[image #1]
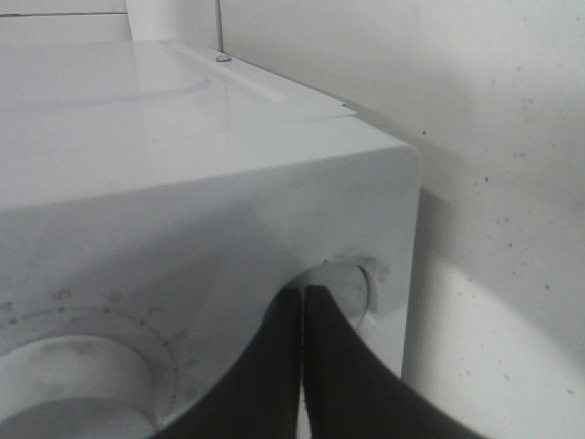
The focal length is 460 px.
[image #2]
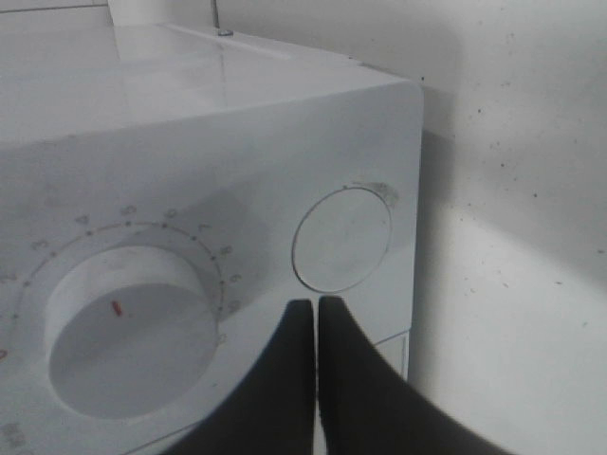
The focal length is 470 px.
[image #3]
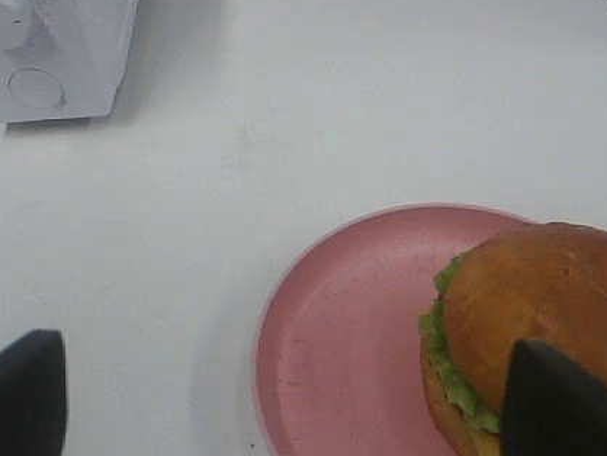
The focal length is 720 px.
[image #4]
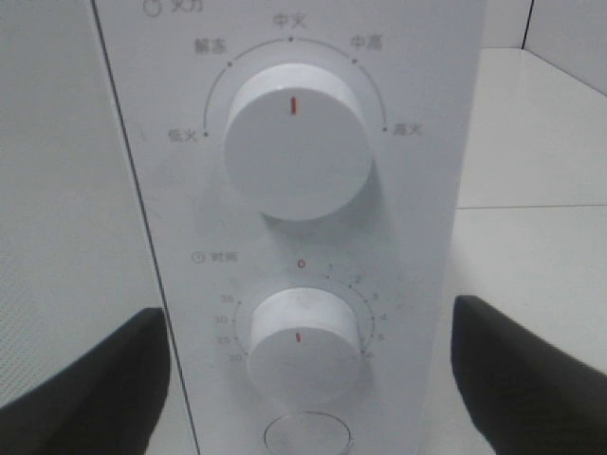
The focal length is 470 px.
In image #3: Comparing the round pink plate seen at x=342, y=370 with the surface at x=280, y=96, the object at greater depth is the surface at x=280, y=96.
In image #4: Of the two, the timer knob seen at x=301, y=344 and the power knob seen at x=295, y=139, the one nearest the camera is the power knob.
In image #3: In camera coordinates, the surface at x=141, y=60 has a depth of 58.6 centimetres.
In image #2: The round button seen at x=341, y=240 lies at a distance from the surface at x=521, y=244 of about 5.2 centimetres.
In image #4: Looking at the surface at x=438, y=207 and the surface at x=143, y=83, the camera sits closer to the surface at x=143, y=83.
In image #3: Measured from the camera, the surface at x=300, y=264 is 39.8 centimetres away.
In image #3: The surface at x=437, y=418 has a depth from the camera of 33.4 centimetres.
